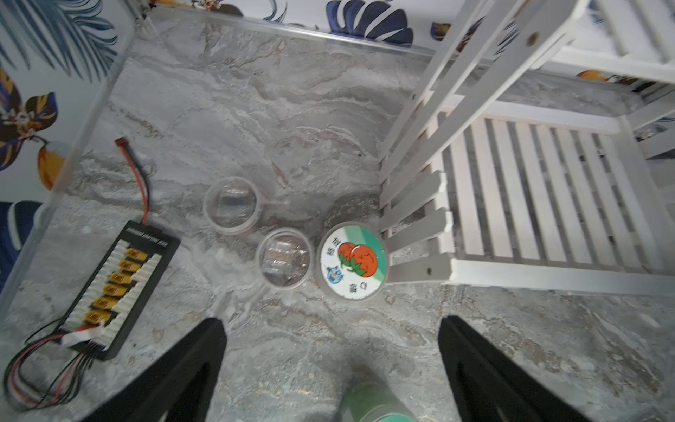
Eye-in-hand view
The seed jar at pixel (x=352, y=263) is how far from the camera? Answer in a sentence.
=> The camera is 262 millimetres from the seed jar at pixel (x=352, y=263).
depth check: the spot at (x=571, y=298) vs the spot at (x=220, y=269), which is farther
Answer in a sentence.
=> That would be the spot at (x=571, y=298).
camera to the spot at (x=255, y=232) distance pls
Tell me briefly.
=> 345 millimetres, roughly.
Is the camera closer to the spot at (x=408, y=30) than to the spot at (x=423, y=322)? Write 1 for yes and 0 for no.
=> 0
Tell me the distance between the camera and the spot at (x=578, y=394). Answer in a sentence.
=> I'd say 327 millimetres.
